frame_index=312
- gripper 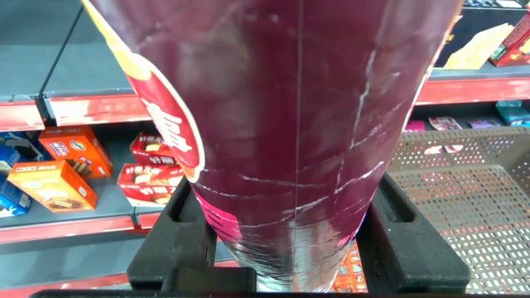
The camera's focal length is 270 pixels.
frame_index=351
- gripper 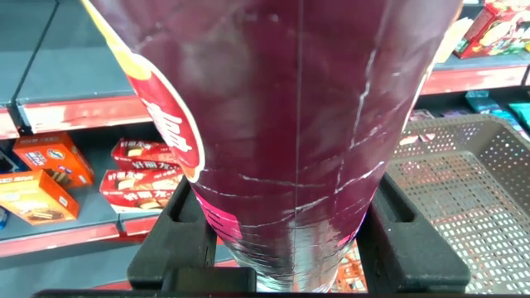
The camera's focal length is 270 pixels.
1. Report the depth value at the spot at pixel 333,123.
About 0.049 m from the camera.
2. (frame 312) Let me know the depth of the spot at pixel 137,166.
Maybe 0.659 m.
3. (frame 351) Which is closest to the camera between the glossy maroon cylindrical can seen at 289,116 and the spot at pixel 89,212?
the glossy maroon cylindrical can seen at 289,116
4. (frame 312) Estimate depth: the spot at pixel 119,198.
Close to 0.709 m.
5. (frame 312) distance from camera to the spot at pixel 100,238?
Close to 0.968 m.
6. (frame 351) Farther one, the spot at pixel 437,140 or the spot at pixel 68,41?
The spot at pixel 437,140 is deeper.
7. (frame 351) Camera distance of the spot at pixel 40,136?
The spot at pixel 40,136 sits about 0.616 m away.
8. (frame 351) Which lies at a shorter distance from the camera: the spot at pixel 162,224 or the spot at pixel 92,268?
Closer: the spot at pixel 162,224
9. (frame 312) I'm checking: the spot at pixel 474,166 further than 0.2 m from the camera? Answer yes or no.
yes
